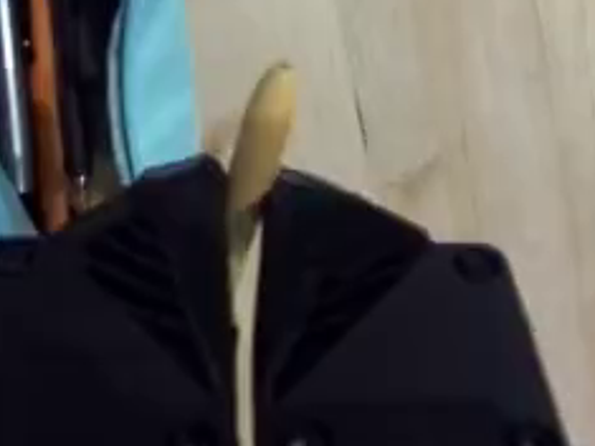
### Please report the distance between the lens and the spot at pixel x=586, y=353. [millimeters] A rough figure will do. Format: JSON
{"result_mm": 588}

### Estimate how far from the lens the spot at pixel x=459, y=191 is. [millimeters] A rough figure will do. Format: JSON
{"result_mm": 511}

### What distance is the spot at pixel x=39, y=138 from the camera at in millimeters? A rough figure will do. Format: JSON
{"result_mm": 337}

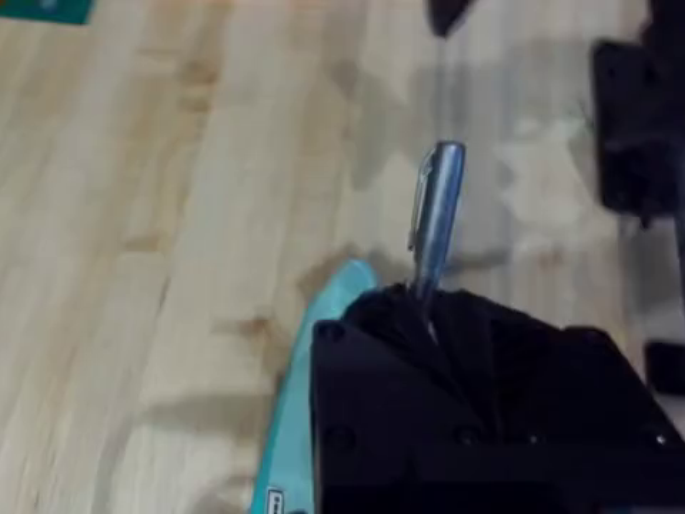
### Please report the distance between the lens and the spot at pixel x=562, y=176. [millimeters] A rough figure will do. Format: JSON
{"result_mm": 515}

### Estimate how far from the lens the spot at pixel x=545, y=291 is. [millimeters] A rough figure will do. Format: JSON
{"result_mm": 468}

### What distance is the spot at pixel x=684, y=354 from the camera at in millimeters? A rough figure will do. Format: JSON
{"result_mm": 445}

